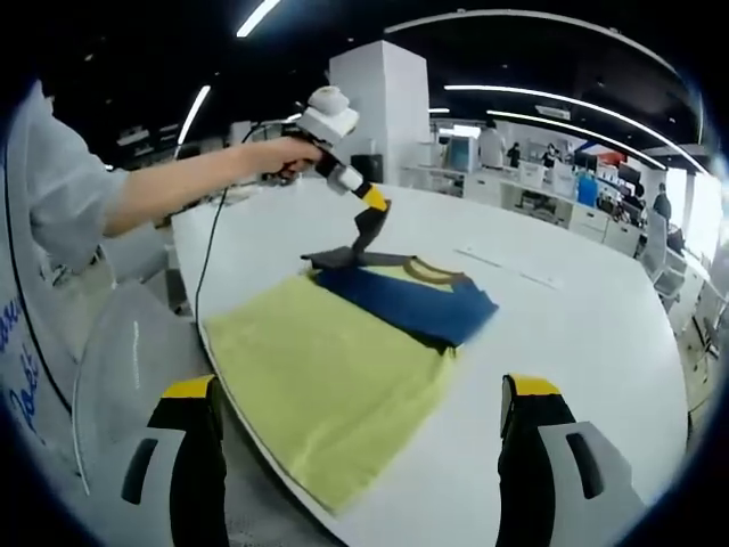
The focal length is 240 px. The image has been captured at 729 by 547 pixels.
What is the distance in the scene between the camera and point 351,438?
0.665 ft

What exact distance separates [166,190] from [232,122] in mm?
6327

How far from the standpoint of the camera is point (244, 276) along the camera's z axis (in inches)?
19.96

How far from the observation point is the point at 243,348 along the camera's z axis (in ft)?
1.035

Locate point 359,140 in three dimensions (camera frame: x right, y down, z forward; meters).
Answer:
(-0.011, -1.774, 2.853)

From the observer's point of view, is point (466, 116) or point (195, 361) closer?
point (195, 361)

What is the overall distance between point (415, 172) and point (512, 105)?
402.4 cm

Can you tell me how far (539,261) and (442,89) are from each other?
5.606 m

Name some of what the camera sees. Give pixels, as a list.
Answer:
- black sleeve [347,256]
- chair [108,365]

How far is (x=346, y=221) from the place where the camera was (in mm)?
793

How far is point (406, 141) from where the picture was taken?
2.776 metres

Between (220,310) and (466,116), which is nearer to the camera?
(220,310)

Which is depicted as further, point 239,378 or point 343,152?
point 343,152

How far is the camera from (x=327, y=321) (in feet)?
1.206

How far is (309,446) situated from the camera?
0.637 feet

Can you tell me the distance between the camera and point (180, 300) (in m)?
1.076

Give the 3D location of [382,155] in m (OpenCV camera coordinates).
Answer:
(0.269, -1.459, 2.699)

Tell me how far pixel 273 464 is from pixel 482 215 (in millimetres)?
966
